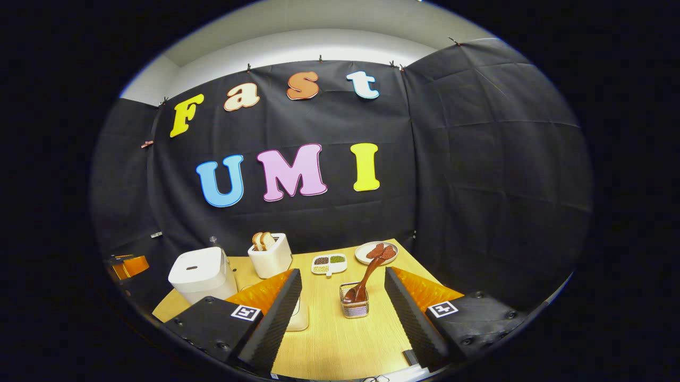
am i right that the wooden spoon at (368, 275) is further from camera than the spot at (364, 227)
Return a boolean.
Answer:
false
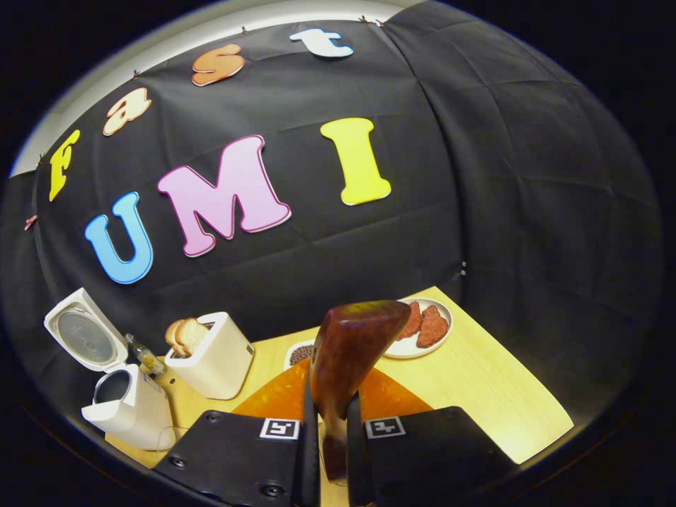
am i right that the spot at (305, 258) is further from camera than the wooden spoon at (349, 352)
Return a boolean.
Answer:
true
